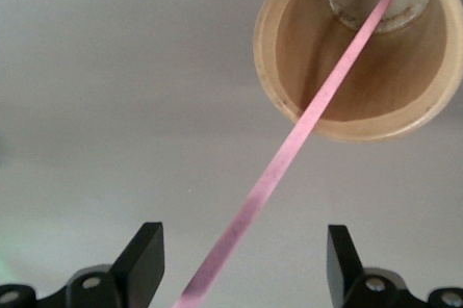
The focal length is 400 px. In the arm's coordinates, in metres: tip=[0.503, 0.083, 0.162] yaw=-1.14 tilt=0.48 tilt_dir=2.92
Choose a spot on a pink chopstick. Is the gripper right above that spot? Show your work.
Pink chopstick: pixel (292, 147)
Going straight down, the gripper lands at: (322, 75)
Error right in the image ≈ 0.015 m, ignoring height (the point only appears left of the landing spot because of the viewpoint)
Error up in the image ≈ 0.043 m, ignoring height (the point only appears below the landing spot because of the viewpoint)
Image right, in the arm's axes = (cos(yaw), sin(yaw)) = (cos(-1.14), sin(-1.14)) = (0.418, -0.909)
Image up, in the arm's axes = (-sin(yaw), cos(yaw)) = (0.909, 0.418)
Move = error right * image right + error up * image up = 0.015 * (0.418, -0.909) + 0.043 * (0.909, 0.418) = (0.045, 0.004) m
Target = tip + move = (0.503, 0.083) + (0.045, 0.004) = (0.548, 0.087) m
Length of the move = sqrt(0.045^2 + 0.004^2) = 0.045 m
Lined up (within 0.02 m)? 0.045 >= 0.02, so no
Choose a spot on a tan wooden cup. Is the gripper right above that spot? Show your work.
Tan wooden cup: pixel (388, 76)
Going straight down, the gripper lands at: (322, 75)
Error right in the image ≈ 0.047 m
Error up in the image ≈ 0.040 m
Image right, in the arm's axes = (cos(yaw), sin(yaw)) = (cos(-1.14), sin(-1.14)) = (0.418, -0.909)
Image up, in the arm's axes = (-sin(yaw), cos(yaw)) = (0.909, 0.418)
Move = error right * image right + error up * image up = 0.047 * (0.418, -0.909) + 0.040 * (0.909, 0.418) = (0.056, -0.026) m
Target = tip + move = (0.503, 0.083) + (0.056, -0.026) = (0.559, 0.057) m
Length of the move = sqrt(0.056^2 + (-0.026)^2) = 0.062 m
Lined up (within 0.02 m)? 0.062 >= 0.02, so no
